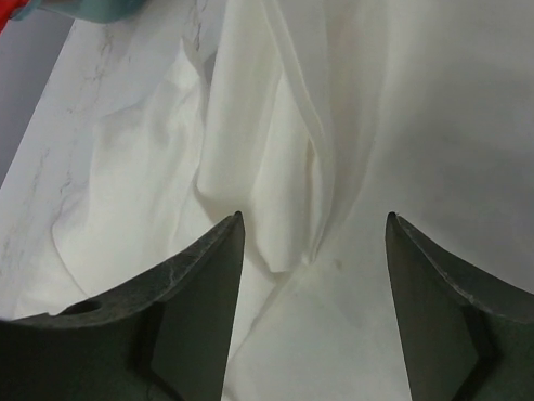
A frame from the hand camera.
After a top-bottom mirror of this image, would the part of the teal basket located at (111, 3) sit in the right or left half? left
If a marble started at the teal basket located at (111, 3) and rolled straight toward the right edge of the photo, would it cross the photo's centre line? yes
